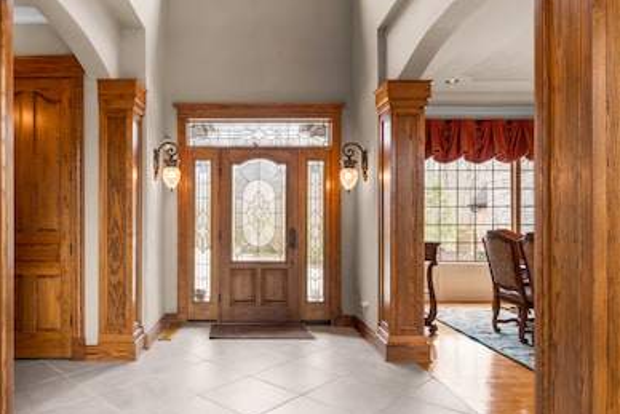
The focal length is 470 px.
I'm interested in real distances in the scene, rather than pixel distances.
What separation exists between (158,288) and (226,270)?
0.90 m

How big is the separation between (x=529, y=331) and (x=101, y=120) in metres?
5.04

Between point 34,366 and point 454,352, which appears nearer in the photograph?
point 34,366

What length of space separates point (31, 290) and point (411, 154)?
3.57 m

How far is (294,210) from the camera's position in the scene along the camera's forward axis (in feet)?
18.8

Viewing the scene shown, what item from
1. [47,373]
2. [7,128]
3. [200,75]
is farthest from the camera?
[200,75]

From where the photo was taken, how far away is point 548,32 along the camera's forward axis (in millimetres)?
2113

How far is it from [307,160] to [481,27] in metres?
2.23

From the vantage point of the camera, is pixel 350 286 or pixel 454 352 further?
pixel 350 286

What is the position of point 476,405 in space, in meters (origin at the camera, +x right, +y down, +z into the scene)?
(1.10, 1.34, 3.27)

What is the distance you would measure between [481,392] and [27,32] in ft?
15.4

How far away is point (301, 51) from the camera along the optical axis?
5731 millimetres

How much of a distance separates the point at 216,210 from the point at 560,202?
4.21 metres

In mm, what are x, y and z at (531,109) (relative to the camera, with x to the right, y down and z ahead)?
(3350, -1488, 7835)

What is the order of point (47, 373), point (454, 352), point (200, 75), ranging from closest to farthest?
1. point (47, 373)
2. point (454, 352)
3. point (200, 75)

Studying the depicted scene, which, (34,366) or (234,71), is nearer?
(34,366)

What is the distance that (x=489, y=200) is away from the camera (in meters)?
8.05

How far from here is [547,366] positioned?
6.75 ft

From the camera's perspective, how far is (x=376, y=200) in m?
4.71

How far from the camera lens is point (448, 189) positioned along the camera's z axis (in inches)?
316

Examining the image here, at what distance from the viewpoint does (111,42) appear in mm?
3958

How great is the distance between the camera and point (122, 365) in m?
3.74

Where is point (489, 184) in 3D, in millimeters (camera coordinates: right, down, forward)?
(2844, -343, 8059)
